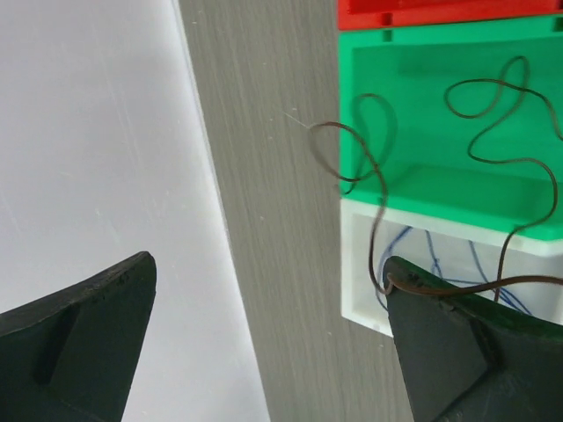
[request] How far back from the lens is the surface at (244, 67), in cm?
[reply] 41.4cm
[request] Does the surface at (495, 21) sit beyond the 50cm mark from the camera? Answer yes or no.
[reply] No
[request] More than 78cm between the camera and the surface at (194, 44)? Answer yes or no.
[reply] No
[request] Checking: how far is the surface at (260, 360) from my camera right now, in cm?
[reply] 62.6cm
